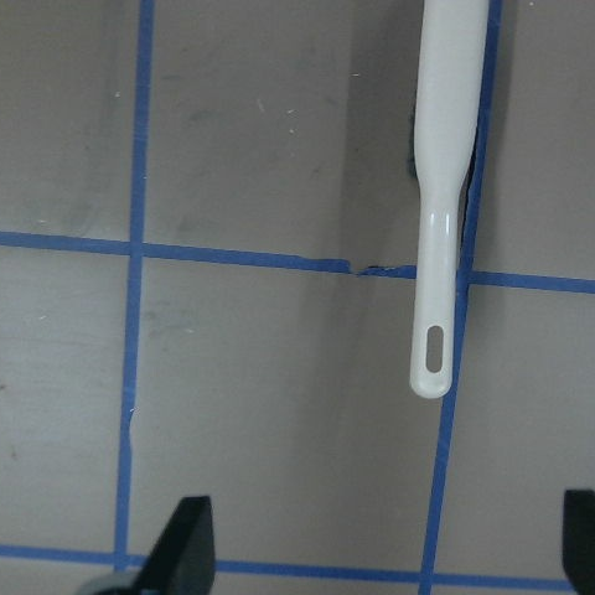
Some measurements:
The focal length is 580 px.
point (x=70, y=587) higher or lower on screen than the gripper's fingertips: Lower.
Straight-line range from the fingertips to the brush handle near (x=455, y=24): 29.5 cm.
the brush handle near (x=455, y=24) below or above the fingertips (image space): Above.
